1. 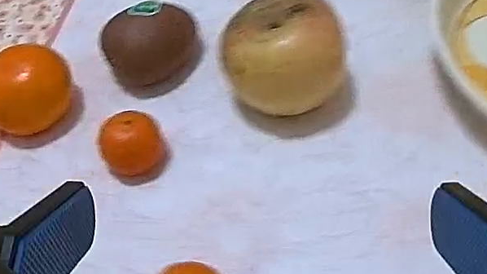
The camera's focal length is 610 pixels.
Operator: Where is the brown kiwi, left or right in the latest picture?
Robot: Left
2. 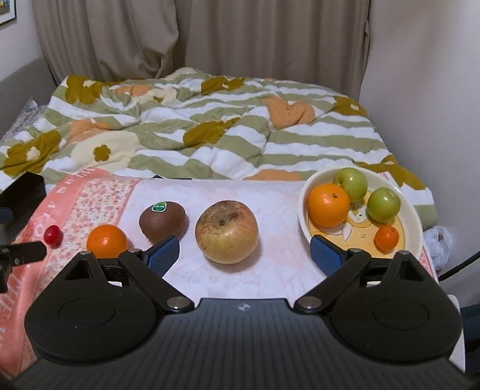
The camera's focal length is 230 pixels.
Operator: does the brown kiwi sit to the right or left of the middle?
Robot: Left
